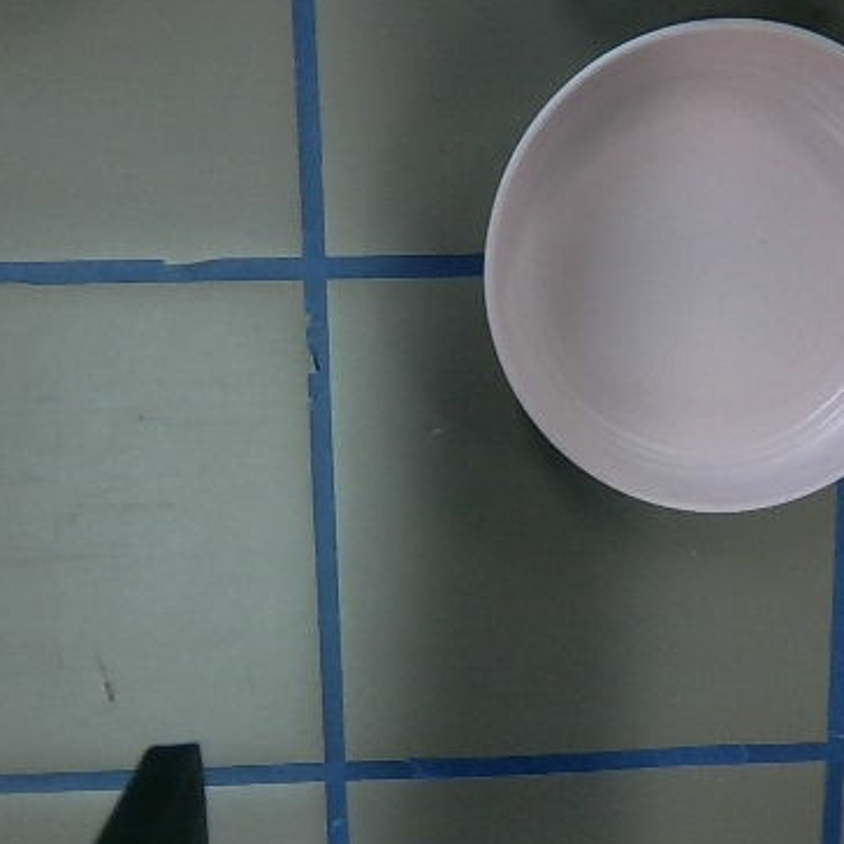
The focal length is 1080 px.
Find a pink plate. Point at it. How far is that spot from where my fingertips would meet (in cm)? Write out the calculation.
Where the fingertips would meet: at (525, 763), depth ≈ 16.0 cm
Pink plate: at (726, 265), depth ≈ 46.9 cm
Forward = object depth - fingertip depth = 46.9 - 16.0 = 30.9 cm
Right of the fingertips ≈ 11.2 cm
Down from the fingertips ≈ -10.6 cm
Straight-line distance = √(forward² + right² + down²) = √(30.9² + 11.2² + (-10.6)²) = 34.5 cm
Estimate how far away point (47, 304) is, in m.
0.47
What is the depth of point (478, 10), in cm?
45.3
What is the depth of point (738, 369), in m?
0.48
